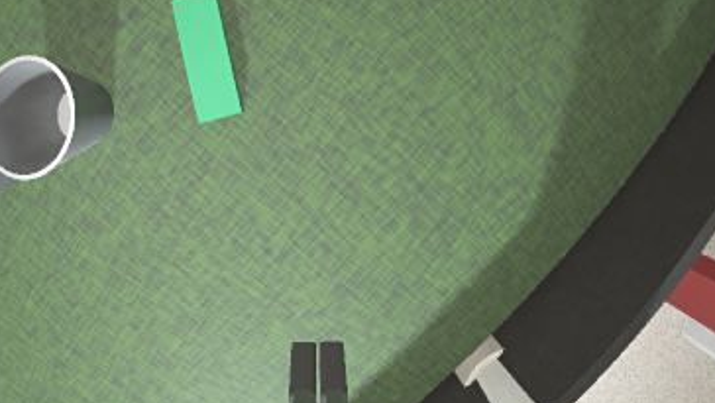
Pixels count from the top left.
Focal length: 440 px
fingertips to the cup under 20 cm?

No

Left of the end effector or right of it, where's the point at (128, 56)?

Left, I think.

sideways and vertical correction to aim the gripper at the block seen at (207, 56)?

Translate 7.9 cm to the left and 7.2 cm up.

